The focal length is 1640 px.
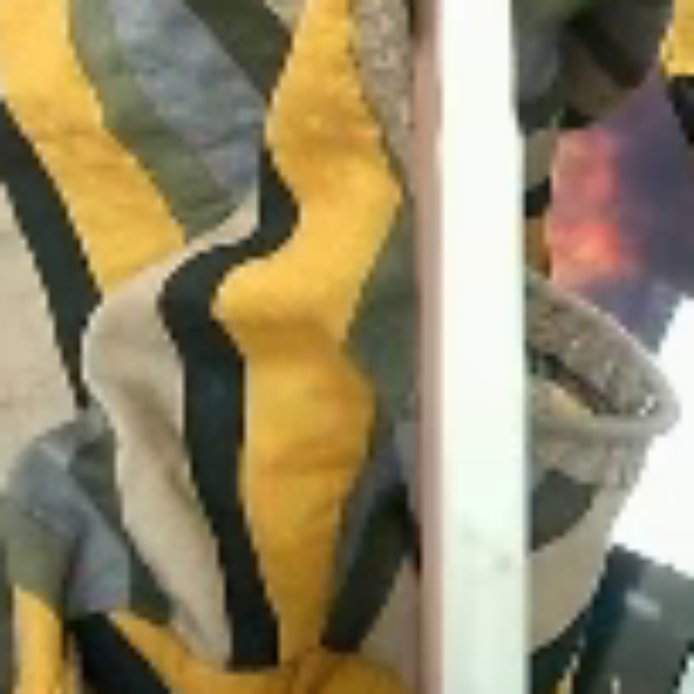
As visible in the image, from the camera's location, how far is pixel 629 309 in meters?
0.534

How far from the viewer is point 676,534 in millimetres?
495

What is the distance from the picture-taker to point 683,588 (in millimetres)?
486

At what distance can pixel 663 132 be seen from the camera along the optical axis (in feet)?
1.881

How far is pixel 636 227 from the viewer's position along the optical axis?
0.551m

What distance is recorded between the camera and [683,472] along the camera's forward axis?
50.6 cm

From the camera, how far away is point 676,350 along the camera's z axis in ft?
1.733
